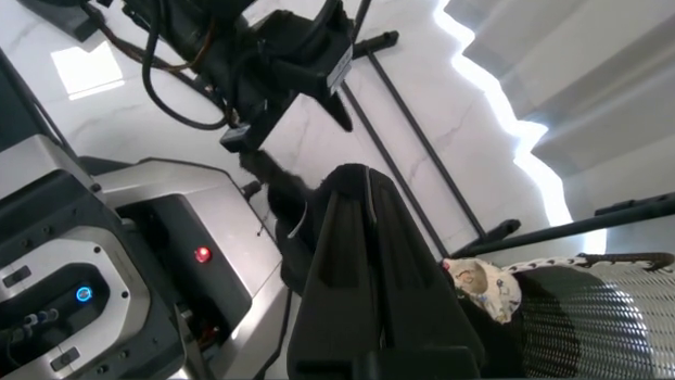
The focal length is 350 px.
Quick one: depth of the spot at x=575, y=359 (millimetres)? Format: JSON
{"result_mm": 849}

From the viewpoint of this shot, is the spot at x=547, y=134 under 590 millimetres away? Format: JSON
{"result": false}

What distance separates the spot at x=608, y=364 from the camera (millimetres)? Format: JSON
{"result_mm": 788}

